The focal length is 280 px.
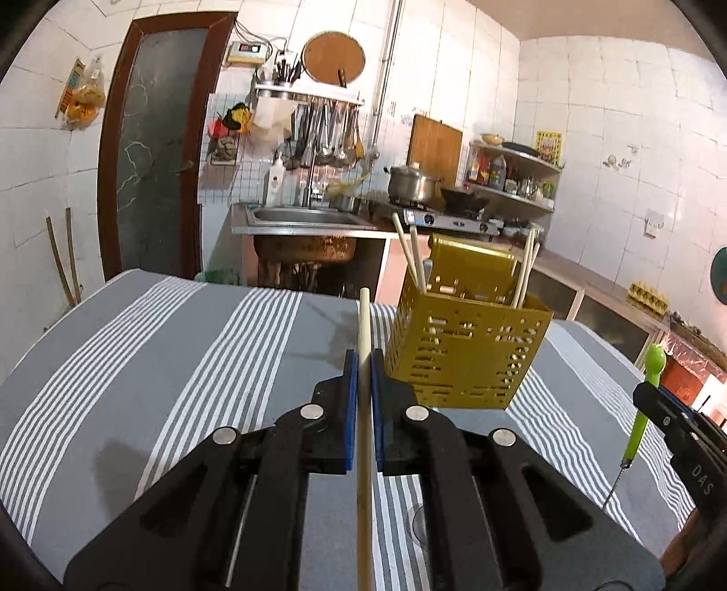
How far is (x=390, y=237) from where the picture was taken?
1.147 metres

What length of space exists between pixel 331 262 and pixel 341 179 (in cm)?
58.5

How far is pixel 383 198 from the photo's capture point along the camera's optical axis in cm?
148.7

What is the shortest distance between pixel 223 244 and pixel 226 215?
6.39 inches

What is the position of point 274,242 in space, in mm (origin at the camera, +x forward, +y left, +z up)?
(1043, 345, 184)

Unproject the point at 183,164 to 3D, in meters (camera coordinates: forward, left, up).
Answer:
(1.123, 0.924, 0.641)

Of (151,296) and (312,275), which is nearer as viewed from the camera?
(151,296)

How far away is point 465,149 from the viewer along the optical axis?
1.805m

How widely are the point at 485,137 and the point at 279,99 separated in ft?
4.787

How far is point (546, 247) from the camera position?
1830 mm

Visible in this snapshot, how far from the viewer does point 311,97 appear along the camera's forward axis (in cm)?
119.7

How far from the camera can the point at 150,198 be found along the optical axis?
43.83 inches

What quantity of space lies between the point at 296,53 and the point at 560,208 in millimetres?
2047

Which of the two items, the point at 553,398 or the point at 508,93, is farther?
the point at 508,93

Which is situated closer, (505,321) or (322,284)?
(505,321)

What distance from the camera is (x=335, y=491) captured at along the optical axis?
175 millimetres

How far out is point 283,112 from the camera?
3.634 feet

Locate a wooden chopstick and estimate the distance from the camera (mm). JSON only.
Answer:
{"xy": [365, 328], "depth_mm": 138}
